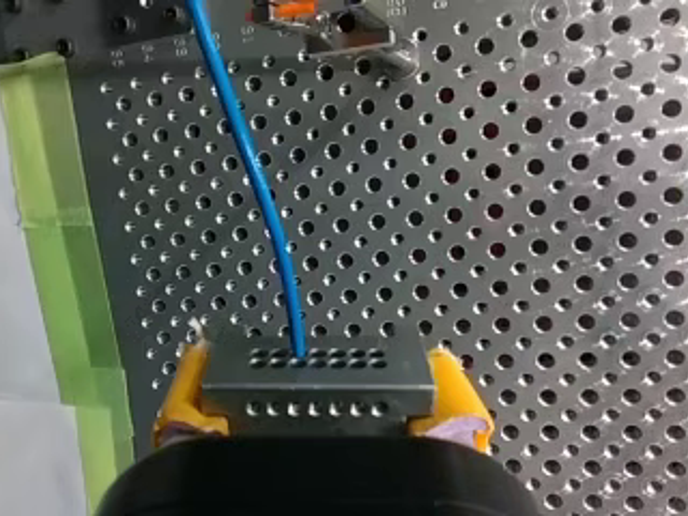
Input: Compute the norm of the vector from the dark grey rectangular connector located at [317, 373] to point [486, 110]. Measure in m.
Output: 0.246 meters.
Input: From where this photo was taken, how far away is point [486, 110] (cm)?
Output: 32.7 centimeters.
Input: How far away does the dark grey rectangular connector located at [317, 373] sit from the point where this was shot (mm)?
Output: 113 millimeters.
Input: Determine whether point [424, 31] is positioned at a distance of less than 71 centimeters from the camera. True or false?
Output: True.
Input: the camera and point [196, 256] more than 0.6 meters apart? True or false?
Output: False.
